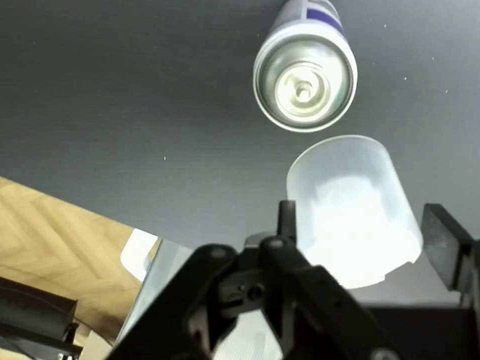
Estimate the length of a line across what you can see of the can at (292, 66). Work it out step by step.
Actual span ~ 5.7 cm
Edges: (254, 66), (356, 66)
Span in the image = 356 - 254 = 102 px
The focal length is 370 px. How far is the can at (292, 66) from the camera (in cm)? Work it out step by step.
Distance from the camera = focal length * actual span / span in the image = 370 * 5.7 / 102 = 20.7 cm
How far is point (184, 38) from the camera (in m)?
0.359
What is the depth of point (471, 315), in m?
0.093
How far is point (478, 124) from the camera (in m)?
0.398
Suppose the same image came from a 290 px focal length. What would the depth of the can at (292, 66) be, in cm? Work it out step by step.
Distance from the camera = focal length * actual span / span in the image = 290 * 5.7 / 102 = 16.2 cm
